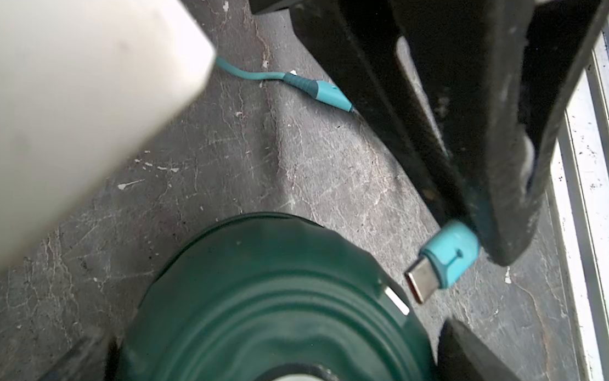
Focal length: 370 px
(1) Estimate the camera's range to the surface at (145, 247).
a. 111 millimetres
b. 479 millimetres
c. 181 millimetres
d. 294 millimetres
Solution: c.
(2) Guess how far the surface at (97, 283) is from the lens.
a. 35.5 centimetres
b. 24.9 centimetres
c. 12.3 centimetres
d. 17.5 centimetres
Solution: d.
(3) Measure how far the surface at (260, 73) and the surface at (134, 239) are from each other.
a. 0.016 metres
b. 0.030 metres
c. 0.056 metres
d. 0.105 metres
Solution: d.
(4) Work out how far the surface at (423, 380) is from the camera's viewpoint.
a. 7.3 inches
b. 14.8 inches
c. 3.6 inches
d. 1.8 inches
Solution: c.
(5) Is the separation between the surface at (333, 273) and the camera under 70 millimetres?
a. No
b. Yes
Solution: a.
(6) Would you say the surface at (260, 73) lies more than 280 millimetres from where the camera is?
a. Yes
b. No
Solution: b.
